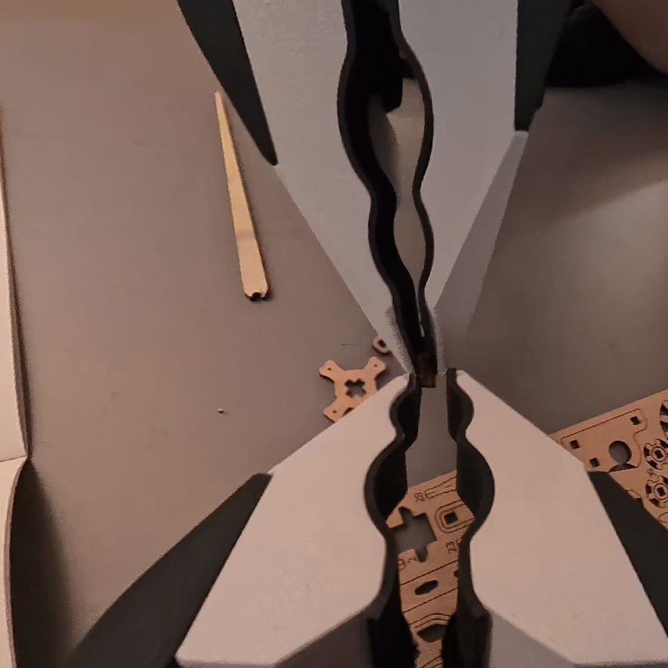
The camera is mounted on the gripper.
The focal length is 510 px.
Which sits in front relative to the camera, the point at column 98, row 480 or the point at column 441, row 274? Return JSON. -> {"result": "point at column 441, row 274"}
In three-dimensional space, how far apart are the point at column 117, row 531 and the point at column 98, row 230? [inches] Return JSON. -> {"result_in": 4.5}
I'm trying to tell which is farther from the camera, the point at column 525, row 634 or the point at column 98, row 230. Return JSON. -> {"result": "point at column 98, row 230"}
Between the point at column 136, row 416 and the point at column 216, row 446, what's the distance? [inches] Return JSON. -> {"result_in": 1.1}
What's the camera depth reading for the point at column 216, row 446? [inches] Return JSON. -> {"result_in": 7.0}
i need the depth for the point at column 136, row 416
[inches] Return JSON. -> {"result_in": 7.2}
